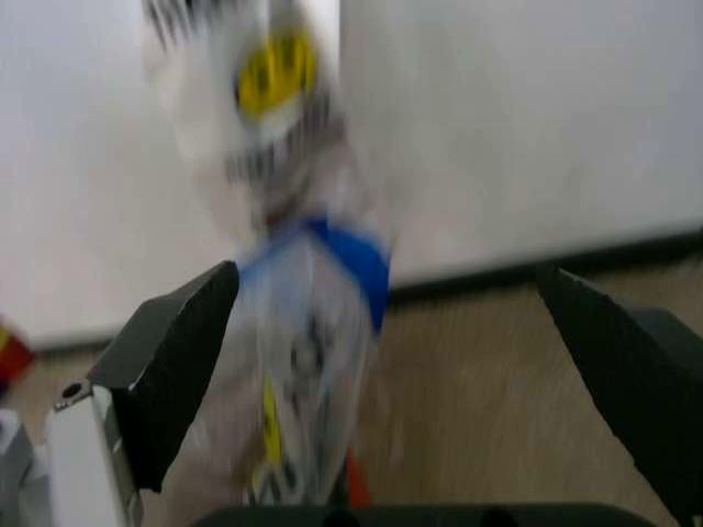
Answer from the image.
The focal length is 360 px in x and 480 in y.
In this image, the depth of the surface at column 77, row 253 is roughly 24.9 inches.
Depth-wise, of the surface at column 452, row 216 and the surface at column 409, row 60, the nearer is the surface at column 409, row 60.
When the surface at column 269, row 80 and the surface at column 537, row 402 are compared by camera distance, the farther is the surface at column 537, row 402.
